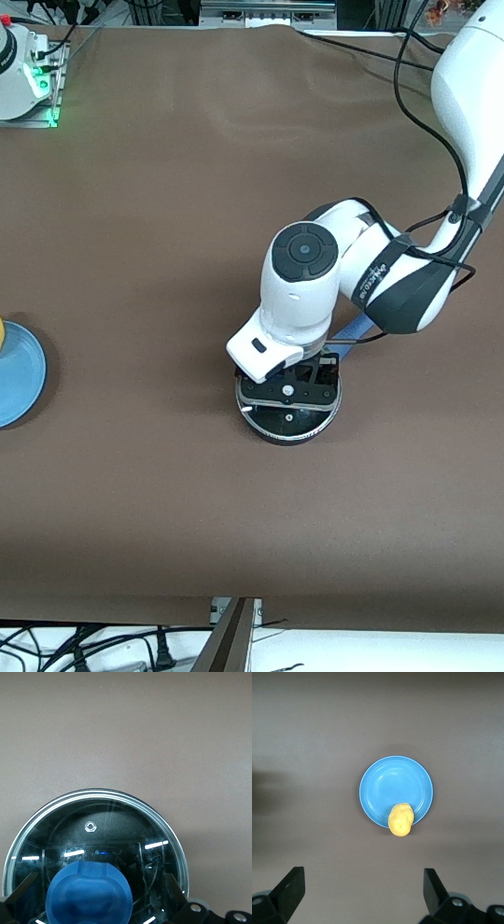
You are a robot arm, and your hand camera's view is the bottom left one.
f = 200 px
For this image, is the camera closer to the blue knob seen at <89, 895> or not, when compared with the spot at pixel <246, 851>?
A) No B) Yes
B
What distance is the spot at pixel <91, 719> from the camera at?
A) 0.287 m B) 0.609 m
A
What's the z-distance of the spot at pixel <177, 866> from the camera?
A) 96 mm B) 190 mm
B
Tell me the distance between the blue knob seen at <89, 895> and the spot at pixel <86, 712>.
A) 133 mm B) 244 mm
B
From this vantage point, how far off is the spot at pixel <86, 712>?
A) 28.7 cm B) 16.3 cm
A
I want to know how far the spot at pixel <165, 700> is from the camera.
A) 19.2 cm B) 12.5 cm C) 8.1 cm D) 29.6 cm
D
